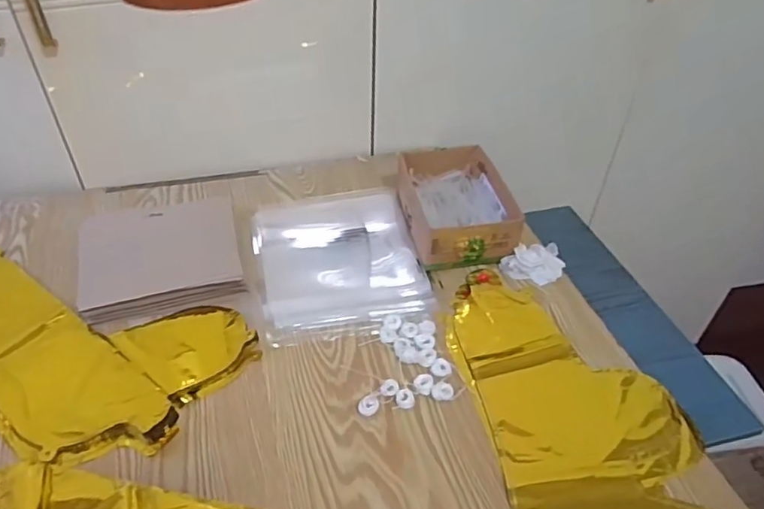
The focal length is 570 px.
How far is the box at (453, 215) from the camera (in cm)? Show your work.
Edges: (401, 207), (520, 208)
Real size ≈ 16.2 cm
Size in pixels = √((520 - 401)² + (208 - 207)²) = 119 px
Distance = focal length · real size / size in pixels = 570 · 16.2 / 119 = 77.6 cm
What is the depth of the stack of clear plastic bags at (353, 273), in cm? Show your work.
Edges: (262, 309), (431, 282)
Real size ≈ 22.8 cm
Size in pixels = √((431 - 262)² + (309 - 282)²) = 171 px
Distance = focal length · real size / size in pixels = 570 · 22.8 / 171 = 76.0 cm
